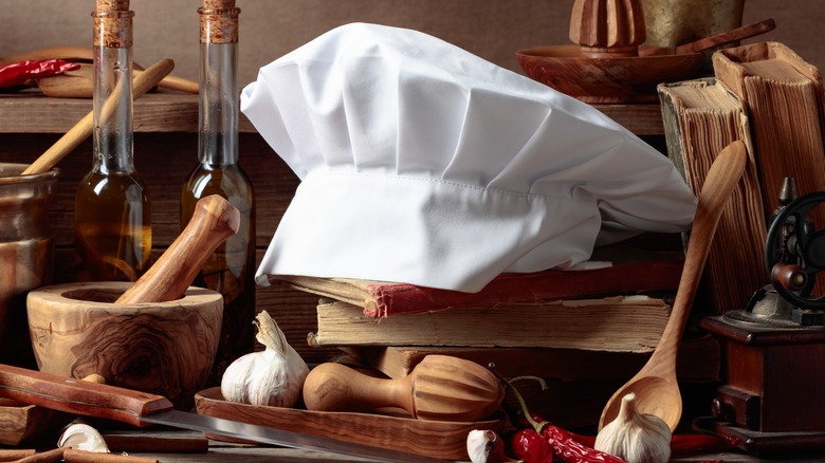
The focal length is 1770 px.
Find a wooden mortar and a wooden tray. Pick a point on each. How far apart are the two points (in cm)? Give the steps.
Wooden mortar: at (141, 317), depth: about 116.2 cm
Wooden tray: at (353, 427), depth: about 114.0 cm
Offset in the image plane: about 15.7 cm
Depth offset = 116.2 - 114.0 = 2.2 cm
Distance = sqrt(offset in the image plane^2 + depth offset^2) = sqrt(15.7^2 + 2.2^2) = 15.9 cm
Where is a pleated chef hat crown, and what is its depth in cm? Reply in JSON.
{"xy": [444, 166], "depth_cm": 118.3}
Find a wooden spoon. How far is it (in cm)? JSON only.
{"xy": [698, 246], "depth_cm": 119.3}
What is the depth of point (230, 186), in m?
1.299
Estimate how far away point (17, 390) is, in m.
1.146
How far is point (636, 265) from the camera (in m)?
1.211
